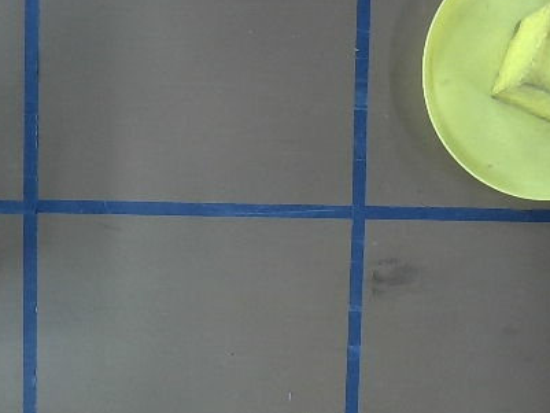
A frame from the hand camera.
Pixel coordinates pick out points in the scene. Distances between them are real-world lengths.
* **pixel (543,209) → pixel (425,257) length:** 9.7 cm
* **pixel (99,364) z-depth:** 47.1 cm
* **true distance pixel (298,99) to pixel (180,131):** 9.0 cm
